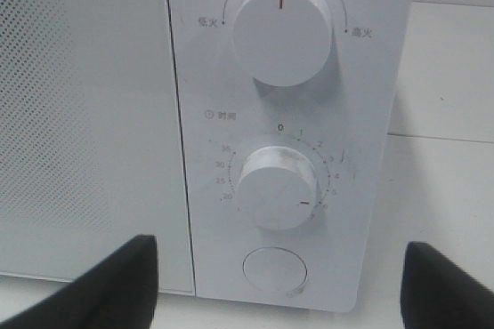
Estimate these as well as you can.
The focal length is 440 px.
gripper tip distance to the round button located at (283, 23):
4 inches
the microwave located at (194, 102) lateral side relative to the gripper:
left
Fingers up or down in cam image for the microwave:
up
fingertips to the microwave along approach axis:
4 inches
